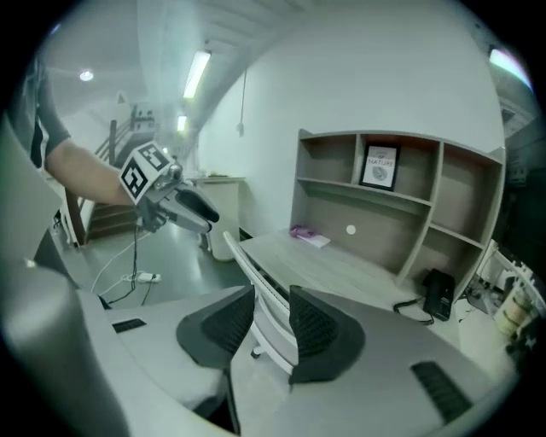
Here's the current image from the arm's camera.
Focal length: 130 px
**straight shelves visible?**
Yes.

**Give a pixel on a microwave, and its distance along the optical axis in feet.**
Microwave not visible.

